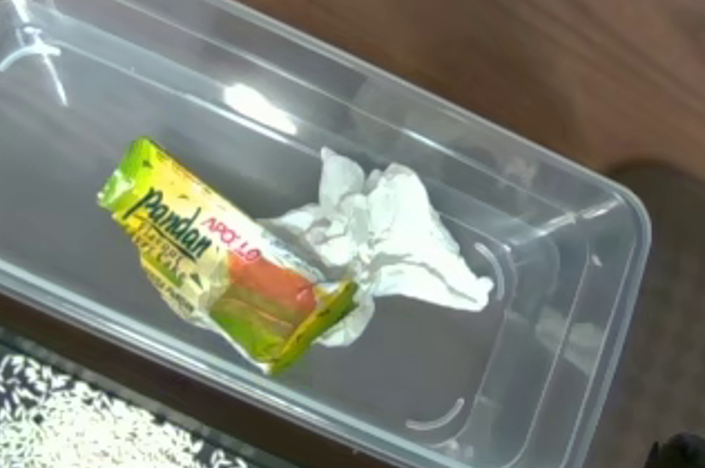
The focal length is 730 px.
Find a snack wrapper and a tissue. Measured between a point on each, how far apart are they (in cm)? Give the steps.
Snack wrapper: at (235, 284), depth ≈ 33.5 cm
Tissue: at (373, 235), depth ≈ 33.9 cm
Difference in the image plane ≈ 6.8 cm
Depth difference = 33.9 − 33.5 = 0.4 cm
Straight-line distance = √(difference in the image plane² + depth difference²) = √(6.8² + 0.4²) = 6.8 cm
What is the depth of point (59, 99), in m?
0.37
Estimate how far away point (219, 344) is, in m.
0.35
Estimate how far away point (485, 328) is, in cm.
37.3
